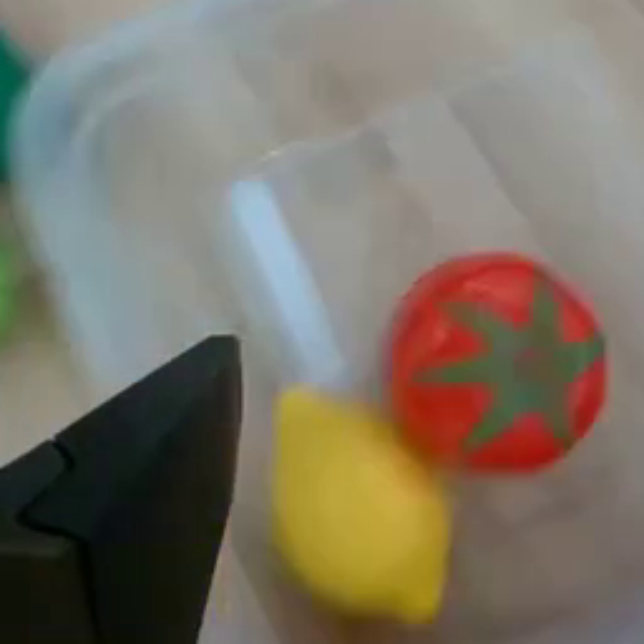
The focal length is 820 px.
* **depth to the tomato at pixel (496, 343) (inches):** 7
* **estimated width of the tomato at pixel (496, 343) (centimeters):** 5
